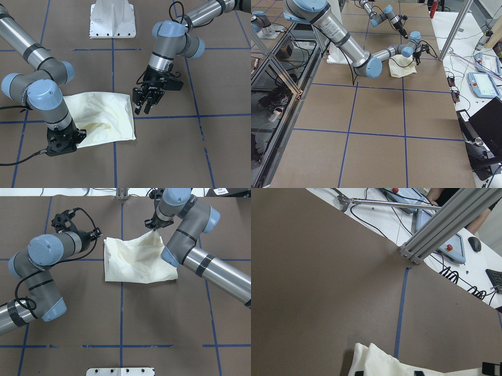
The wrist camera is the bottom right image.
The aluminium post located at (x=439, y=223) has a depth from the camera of 40.8 cm.
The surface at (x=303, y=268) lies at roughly 33.1 cm from the camera.
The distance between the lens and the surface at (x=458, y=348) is 44.4 cm.
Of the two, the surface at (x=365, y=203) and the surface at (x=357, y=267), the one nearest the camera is the surface at (x=357, y=267).
